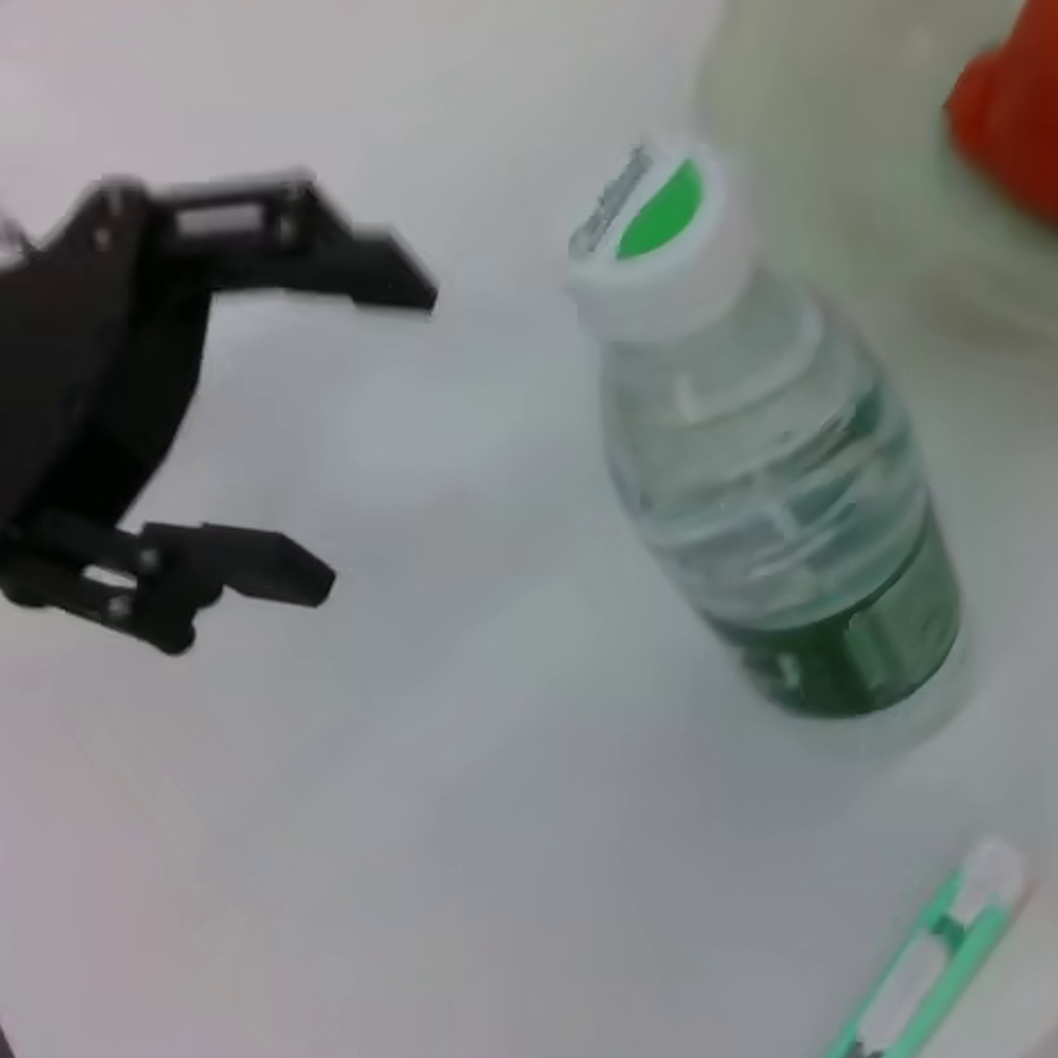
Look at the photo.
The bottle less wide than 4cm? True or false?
False.
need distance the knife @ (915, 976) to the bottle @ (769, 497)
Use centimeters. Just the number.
12.9
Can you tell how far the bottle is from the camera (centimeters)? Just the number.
24.4
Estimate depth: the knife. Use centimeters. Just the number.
30.8
